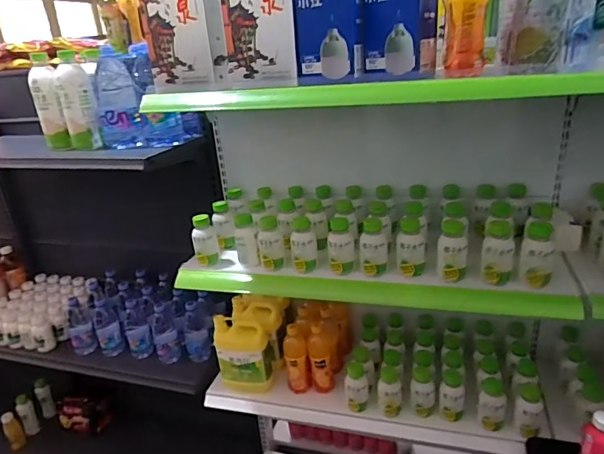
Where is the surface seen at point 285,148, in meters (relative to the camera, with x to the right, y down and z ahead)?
(-0.048, -0.229, 1.275)

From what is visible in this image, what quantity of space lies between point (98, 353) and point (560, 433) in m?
1.397

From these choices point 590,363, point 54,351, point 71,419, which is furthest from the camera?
point 71,419

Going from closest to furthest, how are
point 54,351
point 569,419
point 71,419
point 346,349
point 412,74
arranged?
point 412,74, point 569,419, point 346,349, point 54,351, point 71,419

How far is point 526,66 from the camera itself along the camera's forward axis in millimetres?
761

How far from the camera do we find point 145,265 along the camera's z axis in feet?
5.257

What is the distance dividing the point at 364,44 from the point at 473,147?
0.494 metres

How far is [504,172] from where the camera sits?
1.281 metres

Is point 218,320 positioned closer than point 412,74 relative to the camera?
No

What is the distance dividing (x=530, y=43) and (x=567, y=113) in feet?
1.227

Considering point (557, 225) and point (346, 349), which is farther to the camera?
point (346, 349)

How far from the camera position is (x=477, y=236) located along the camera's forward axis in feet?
3.630

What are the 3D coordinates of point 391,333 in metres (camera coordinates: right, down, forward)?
(0.267, 0.317, 1.304)

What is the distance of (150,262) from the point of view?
1.586 meters

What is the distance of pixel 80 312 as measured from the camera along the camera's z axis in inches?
56.67

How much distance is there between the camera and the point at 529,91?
96.1cm

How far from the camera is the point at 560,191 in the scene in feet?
3.699

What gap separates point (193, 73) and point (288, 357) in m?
0.765

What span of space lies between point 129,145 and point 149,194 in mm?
339

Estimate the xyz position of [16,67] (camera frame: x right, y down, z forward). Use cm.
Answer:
(-97.8, -54.7, 150.0)

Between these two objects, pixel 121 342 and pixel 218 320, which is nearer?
pixel 218 320

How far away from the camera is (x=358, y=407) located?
3.771 ft

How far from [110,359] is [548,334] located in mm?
1408
